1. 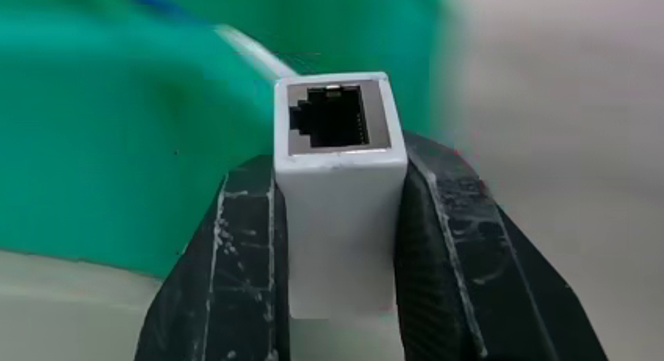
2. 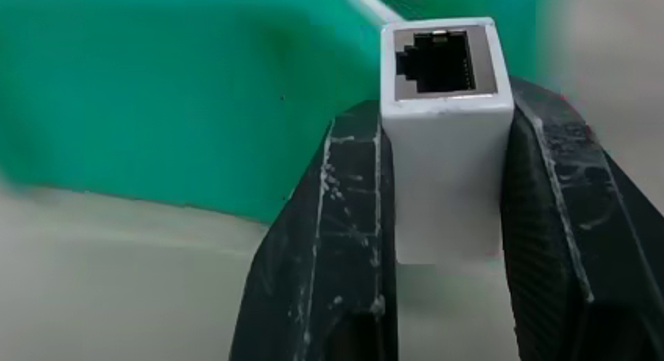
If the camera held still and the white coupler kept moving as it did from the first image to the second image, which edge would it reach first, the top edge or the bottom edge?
The top edge
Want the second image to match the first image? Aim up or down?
Up
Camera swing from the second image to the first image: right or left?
Right
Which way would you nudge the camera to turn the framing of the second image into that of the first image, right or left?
Right
